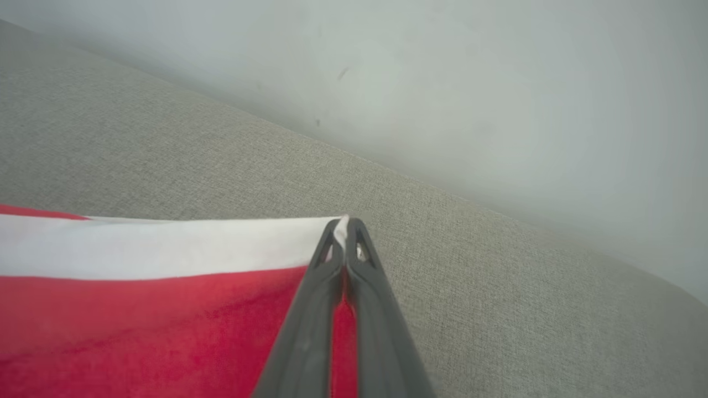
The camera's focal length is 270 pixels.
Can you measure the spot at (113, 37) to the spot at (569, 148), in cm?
about 65.2 centimetres
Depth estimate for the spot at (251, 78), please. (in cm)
about 37.1 centimetres
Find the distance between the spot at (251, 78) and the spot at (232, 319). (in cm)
about 34.1 centimetres
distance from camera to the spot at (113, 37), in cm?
about 39.5 centimetres
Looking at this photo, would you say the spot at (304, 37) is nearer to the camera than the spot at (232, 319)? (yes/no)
no
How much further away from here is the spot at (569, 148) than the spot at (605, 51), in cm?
about 7.1 centimetres
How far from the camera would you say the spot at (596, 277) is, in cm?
about 21.6 centimetres
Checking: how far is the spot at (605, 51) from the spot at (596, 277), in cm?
about 19.5 centimetres
